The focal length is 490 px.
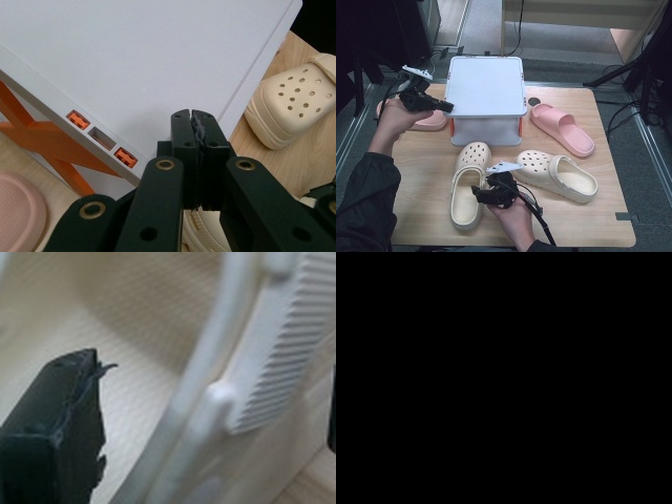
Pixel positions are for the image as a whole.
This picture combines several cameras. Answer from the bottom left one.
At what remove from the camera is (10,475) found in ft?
0.229

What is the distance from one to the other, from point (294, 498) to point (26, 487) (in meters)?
0.097

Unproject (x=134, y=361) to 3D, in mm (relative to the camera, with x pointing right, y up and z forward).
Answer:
(-12, 6, 183)

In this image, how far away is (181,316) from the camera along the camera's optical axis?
0.605 ft

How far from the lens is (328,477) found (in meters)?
0.145

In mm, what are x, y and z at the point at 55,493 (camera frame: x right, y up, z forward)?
(-16, -16, 70)

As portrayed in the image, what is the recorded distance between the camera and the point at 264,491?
0.459 ft

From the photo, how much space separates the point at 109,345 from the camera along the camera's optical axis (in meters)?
0.189

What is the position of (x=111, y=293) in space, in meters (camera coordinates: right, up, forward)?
(-0.022, 0.033, 0.192)

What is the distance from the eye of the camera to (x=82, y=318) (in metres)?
0.188

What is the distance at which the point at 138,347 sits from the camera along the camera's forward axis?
0.606ft

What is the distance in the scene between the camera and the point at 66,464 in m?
0.072

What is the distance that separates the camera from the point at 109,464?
169 millimetres

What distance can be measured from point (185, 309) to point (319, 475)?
0.254ft
